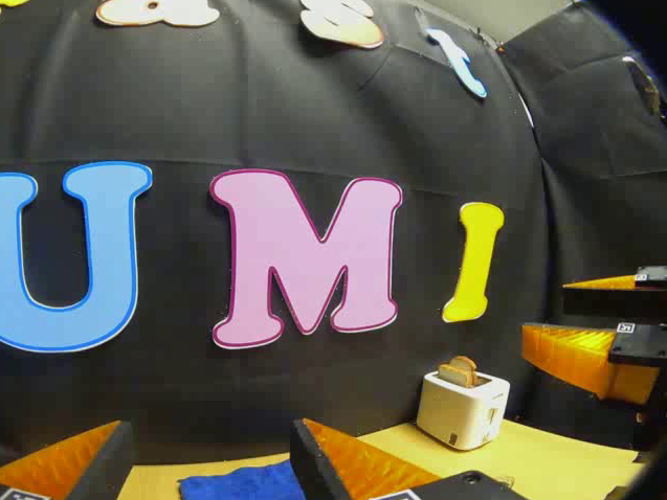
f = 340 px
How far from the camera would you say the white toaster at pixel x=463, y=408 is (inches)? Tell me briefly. About 22.2 inches from the camera.
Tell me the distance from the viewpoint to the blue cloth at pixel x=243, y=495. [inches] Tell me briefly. That's 15.9 inches.
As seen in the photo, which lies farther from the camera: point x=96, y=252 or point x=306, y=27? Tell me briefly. Point x=306, y=27 is more distant.
